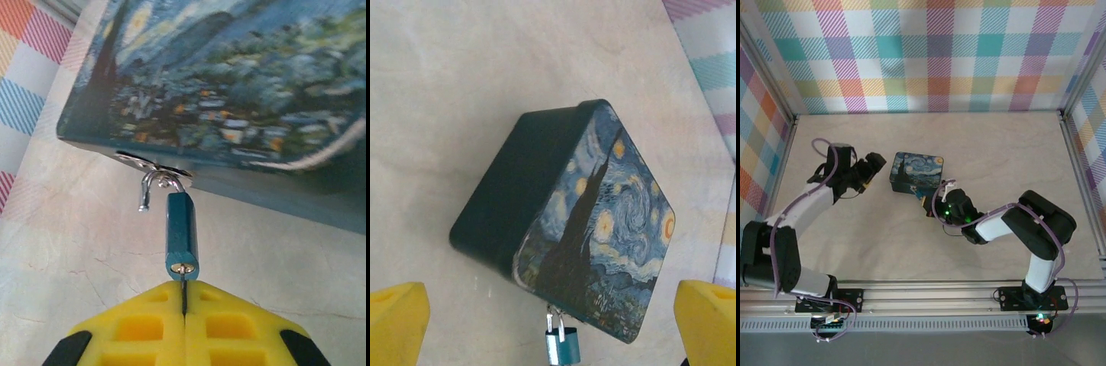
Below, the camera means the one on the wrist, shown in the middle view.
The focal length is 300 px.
The left-right offset of the padlock at (563, 345) with respect to the end effector is 0.010 metres right.
Measured along the approach axis, the fingertips are short of the padlock at (563, 345) by 0.076 metres.
